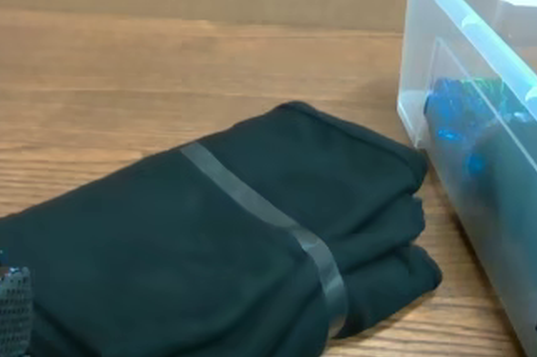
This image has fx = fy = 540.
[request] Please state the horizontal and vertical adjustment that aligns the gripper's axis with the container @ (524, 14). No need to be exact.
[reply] 20 centimeters to the right and 6 centimeters down
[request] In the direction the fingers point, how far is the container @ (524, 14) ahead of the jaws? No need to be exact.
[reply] 37 centimeters
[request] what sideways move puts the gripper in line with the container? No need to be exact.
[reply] 20 centimeters to the right
